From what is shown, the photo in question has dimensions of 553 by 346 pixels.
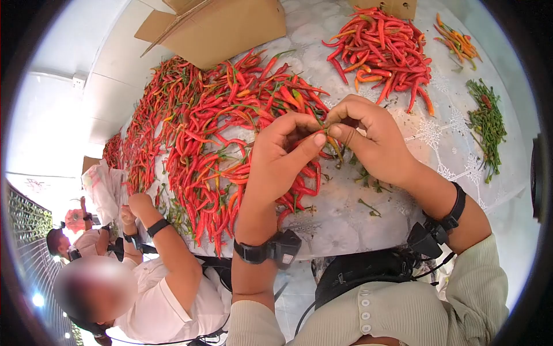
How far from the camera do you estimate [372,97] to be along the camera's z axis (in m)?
0.247

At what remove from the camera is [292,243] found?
225 millimetres

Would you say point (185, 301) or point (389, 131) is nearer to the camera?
point (389, 131)

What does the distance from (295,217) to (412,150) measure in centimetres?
22.7

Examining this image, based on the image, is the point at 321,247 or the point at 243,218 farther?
the point at 321,247

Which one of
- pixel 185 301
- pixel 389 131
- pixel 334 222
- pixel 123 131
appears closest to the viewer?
pixel 389 131

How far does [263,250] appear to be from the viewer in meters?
0.244

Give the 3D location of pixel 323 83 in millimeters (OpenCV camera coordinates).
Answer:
(86, -174, 284)

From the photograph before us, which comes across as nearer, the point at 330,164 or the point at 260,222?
the point at 260,222

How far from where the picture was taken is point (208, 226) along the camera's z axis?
36.0 cm

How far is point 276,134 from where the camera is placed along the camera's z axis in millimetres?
187

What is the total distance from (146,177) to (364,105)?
2.121ft

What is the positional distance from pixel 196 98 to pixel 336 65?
1.176 feet

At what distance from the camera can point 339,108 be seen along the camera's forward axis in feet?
0.571

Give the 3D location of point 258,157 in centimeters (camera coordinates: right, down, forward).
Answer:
(-1.9, -2.3, 19.6)

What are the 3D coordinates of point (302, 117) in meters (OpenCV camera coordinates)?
(0.029, -0.067, 0.188)

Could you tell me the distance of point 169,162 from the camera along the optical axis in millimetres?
379

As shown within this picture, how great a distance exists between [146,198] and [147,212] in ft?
0.192

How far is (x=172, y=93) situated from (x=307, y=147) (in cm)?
47.4

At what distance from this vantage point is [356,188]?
254 mm

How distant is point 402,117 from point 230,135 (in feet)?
1.090

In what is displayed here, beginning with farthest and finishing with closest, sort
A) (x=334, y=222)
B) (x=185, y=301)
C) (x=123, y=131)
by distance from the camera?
(x=123, y=131), (x=185, y=301), (x=334, y=222)

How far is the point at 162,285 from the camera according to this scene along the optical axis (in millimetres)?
320
